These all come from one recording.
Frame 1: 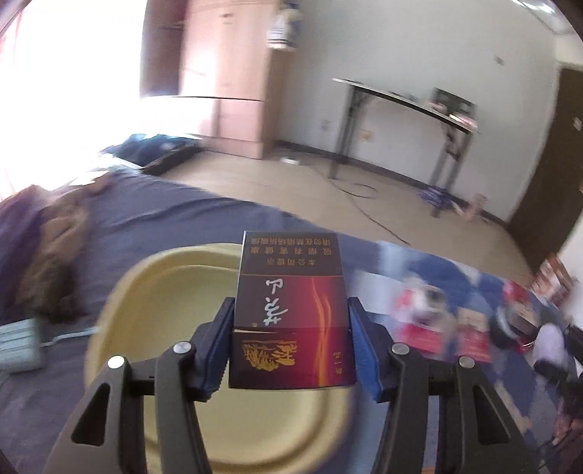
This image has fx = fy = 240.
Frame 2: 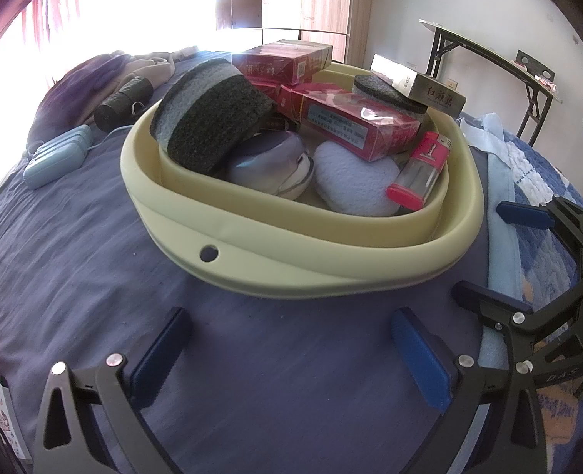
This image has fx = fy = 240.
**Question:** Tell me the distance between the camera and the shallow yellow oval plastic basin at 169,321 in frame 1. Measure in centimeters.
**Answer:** 20.7

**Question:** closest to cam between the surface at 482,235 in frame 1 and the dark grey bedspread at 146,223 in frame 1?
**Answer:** dark grey bedspread at 146,223 in frame 1

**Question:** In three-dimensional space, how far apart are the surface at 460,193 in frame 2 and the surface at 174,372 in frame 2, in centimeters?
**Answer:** 20.0

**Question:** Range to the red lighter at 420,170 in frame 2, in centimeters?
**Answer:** 12.9

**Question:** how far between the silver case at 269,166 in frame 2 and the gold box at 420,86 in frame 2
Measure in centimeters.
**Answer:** 13.5

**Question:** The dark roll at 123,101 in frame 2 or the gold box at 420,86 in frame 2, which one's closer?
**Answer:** gold box

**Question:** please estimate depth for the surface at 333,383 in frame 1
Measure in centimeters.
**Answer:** 8.4

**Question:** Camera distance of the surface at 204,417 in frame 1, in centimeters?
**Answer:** 15.4

